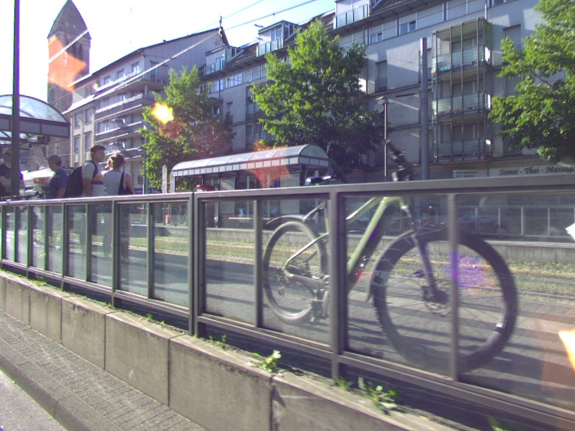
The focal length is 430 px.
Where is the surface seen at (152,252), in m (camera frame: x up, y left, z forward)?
(-0.92, 3.49, 11.43)

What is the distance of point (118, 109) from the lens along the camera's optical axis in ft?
169

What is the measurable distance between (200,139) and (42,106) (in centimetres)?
3139

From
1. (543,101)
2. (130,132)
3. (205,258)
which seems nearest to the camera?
(205,258)

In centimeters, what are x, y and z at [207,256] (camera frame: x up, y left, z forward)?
(-92, 184, 1013)

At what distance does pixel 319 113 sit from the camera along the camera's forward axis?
2976 cm

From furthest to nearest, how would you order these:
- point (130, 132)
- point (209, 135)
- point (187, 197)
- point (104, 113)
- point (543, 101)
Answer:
point (104, 113)
point (130, 132)
point (209, 135)
point (543, 101)
point (187, 197)

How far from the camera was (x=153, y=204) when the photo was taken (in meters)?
3.31

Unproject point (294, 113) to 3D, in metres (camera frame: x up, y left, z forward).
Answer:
(7.31, -0.59, 31.34)

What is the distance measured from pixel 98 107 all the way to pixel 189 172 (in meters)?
44.0

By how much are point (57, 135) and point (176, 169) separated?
88.9ft

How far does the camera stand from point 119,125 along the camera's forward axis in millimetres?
52786

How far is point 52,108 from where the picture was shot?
958cm

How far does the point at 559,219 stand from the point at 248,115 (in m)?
26.8

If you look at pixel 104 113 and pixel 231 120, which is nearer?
pixel 231 120

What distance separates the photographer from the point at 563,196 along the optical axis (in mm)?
23695

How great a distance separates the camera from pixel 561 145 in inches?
750

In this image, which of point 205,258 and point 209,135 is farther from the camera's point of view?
point 209,135

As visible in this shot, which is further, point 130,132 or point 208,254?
point 130,132

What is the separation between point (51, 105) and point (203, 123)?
30489 millimetres

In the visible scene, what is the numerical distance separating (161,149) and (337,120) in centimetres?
1702

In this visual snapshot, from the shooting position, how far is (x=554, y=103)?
1655 cm

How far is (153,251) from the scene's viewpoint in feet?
38.0
